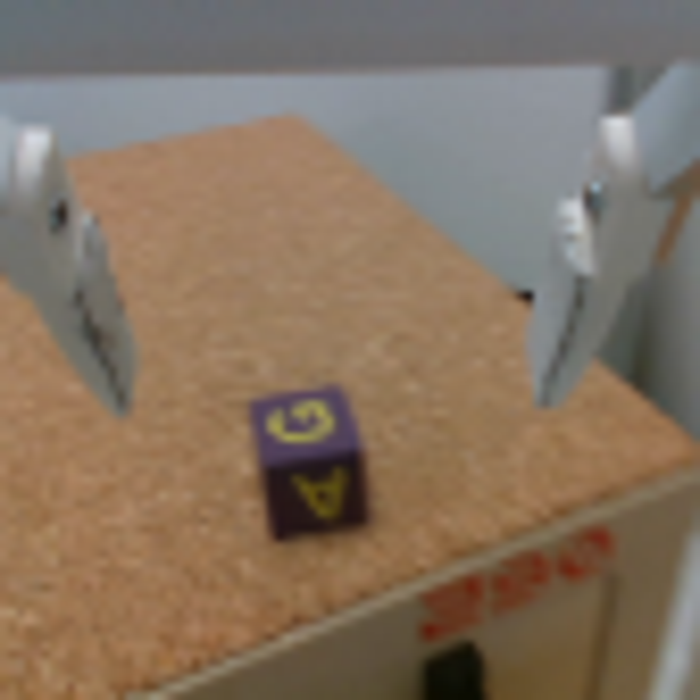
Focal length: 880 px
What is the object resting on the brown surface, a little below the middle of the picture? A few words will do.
A purple cube with yellow letters
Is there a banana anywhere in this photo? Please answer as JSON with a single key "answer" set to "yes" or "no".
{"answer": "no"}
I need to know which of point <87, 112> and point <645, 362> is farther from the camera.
point <645, 362>
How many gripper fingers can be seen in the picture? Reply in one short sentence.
Two gripper fingers can be seen.
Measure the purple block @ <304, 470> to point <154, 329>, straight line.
6.0 in
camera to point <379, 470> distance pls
12.7 in
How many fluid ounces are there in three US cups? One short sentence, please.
Three US cups is 24 US fluid ounces.
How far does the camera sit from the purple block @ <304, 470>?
11.1 in
